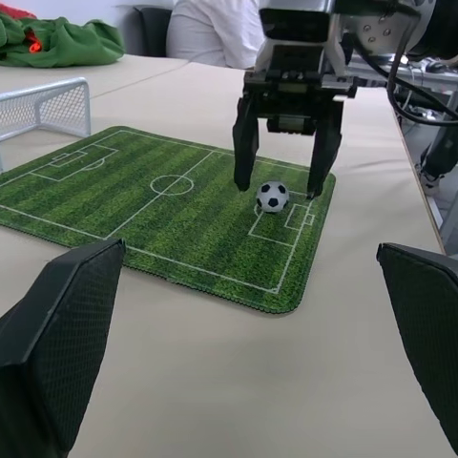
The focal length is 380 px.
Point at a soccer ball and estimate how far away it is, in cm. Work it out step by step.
Pixel: (273, 193)
Edges: (272, 181), (272, 213)
Size in pixels = 213 − 181 = 32 px
Real size ≈ 2.3 cm
Distance = focal length × real size / size in pixels = 380 × 2.3 / 32 = 27.3 cm
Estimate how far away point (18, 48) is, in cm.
65.0
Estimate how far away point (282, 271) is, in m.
0.207
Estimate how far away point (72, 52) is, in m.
0.661
